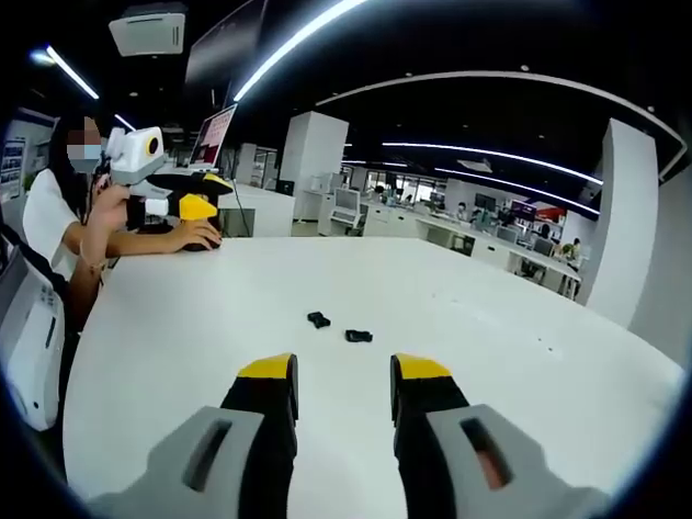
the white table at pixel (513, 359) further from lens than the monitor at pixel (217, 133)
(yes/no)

no

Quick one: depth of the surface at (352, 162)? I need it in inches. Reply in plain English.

The surface at (352, 162) is at a depth of 219.7in.

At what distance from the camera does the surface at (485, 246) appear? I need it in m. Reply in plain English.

The surface at (485, 246) sits 2.055m from the camera.

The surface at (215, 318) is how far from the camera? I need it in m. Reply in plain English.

In this image, the depth of the surface at (215, 318) is roughly 0.254m.

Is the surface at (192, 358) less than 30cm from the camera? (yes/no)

yes

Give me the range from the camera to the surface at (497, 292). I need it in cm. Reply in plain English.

The z-distance from the camera to the surface at (497, 292) is 52.9cm.

